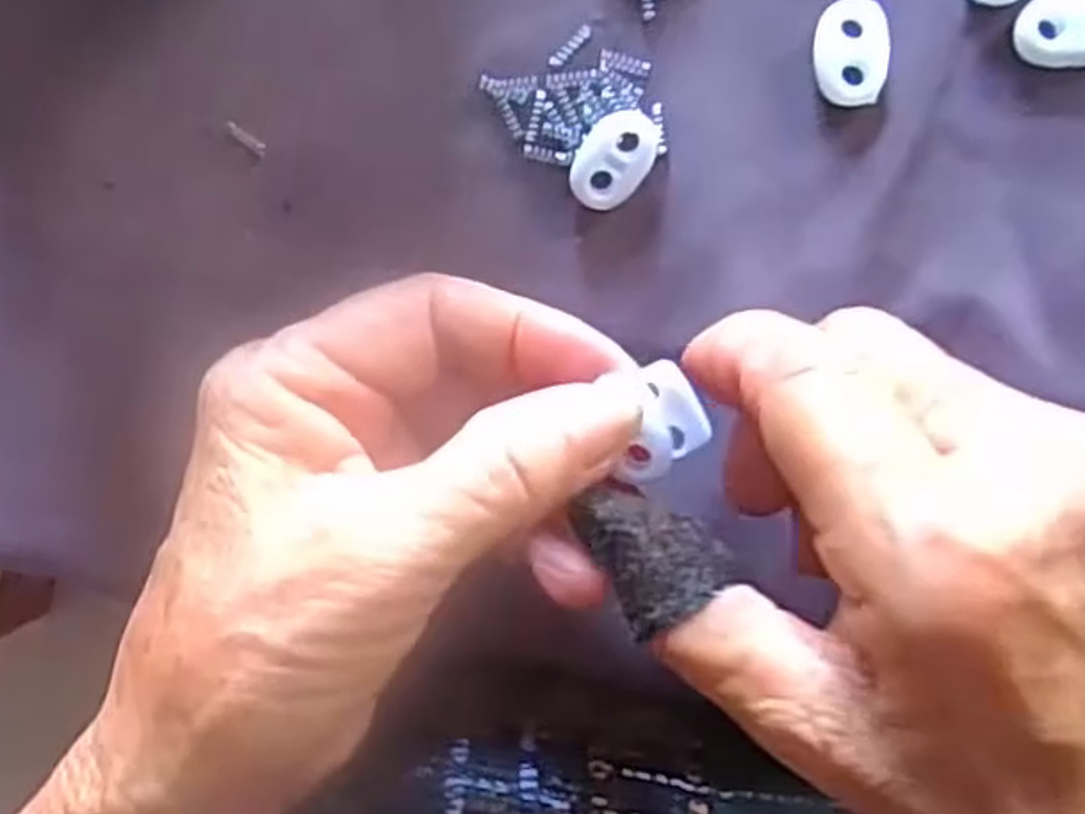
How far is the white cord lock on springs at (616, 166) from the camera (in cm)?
24.2
